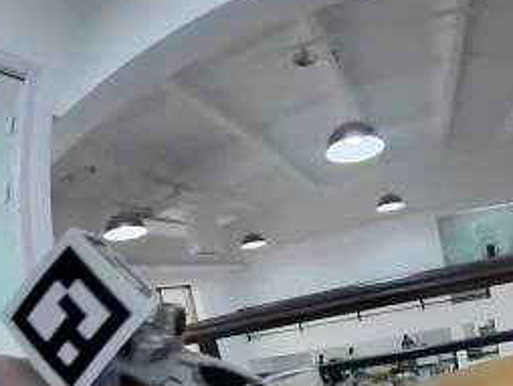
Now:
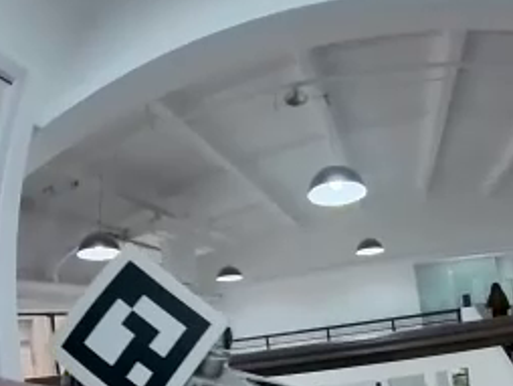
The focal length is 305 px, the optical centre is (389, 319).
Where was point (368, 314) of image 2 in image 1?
[393, 270]
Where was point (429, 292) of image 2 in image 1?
[453, 244]
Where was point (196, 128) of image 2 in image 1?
[207, 99]
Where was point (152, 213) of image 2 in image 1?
[171, 188]
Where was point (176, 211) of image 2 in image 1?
[195, 184]
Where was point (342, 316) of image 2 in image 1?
[367, 273]
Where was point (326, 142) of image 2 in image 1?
[338, 99]
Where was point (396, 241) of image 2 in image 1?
[417, 194]
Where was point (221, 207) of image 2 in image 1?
[238, 175]
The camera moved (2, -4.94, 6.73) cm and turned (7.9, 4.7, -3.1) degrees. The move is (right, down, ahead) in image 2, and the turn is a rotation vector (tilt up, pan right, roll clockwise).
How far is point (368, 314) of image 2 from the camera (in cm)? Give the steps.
Match in image 1: (393, 270)
Lens distortion: small
Corrected for the turn = (393, 270) rotated by (-7.9, -4.7, 3.1) degrees = (370, 312)
Parallax in x = 370 - 368 = 2 px, too small to triangulate
Depth by eye: about 594.8 cm
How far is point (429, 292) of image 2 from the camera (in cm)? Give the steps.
Match in image 1: (453, 244)
Lens distortion: small
Corrected for the turn = (453, 244) rotated by (-7.9, -4.7, 3.1) degrees = (429, 291)
Parallax in y = 291 - 292 = -1 px, too small to triangulate
Depth by eye: about 598.8 cm
